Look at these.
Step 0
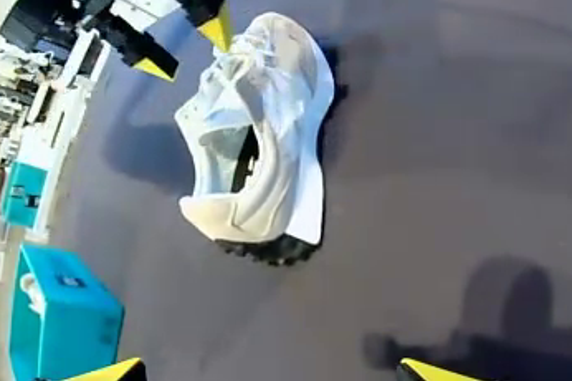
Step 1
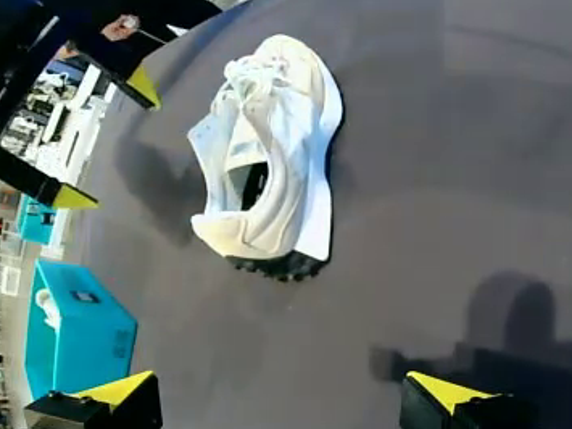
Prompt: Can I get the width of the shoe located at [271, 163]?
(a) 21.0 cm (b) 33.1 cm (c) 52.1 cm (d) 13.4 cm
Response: d

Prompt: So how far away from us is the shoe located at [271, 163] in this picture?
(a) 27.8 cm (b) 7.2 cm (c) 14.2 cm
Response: a

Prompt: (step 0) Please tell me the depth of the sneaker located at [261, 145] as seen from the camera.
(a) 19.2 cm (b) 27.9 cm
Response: b

